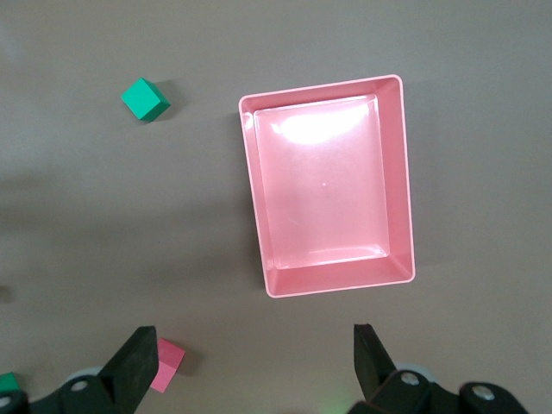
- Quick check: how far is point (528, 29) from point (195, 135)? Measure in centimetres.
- ~59.0 cm
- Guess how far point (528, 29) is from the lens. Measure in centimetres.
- ~55.0 cm
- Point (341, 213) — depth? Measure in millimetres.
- ~617 mm
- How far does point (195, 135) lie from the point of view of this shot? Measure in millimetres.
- ~600 mm
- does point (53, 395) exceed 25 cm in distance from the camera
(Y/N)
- N
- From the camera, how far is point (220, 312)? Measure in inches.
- ~26.0 in
